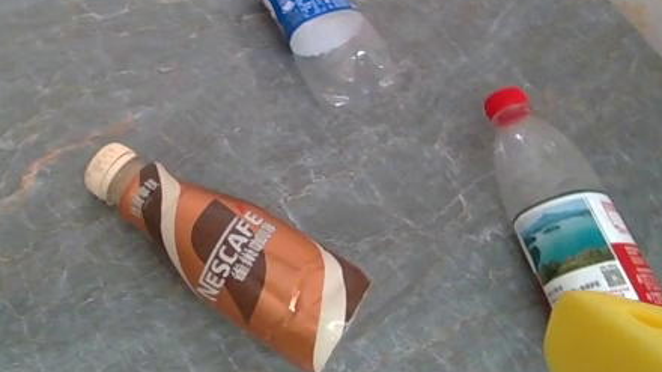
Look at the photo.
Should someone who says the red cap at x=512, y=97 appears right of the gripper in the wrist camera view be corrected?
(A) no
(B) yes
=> A
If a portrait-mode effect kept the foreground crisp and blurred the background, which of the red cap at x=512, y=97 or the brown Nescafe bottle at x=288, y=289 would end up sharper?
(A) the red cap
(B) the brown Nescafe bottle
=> B
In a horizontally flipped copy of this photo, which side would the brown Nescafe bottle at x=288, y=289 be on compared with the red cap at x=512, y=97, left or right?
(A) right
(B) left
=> A
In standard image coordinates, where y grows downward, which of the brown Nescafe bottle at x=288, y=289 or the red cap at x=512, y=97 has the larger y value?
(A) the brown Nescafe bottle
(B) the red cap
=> A
